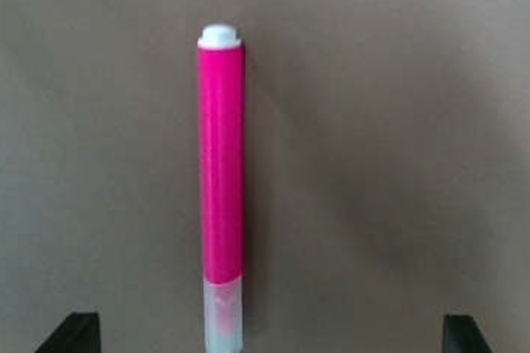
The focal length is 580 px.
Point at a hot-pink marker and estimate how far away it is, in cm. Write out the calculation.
Pixel: (219, 177)
Edges: (199, 192), (243, 192)
Size in pixels = 243 - 199 = 44 px
Actual size ≈ 1.6 cm
Distance from the camera = focal length × actual size / size in pixels = 580 × 1.6 / 44 = 21.1 cm
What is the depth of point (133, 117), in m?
0.226
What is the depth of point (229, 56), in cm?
20.4
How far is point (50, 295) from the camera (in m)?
0.257
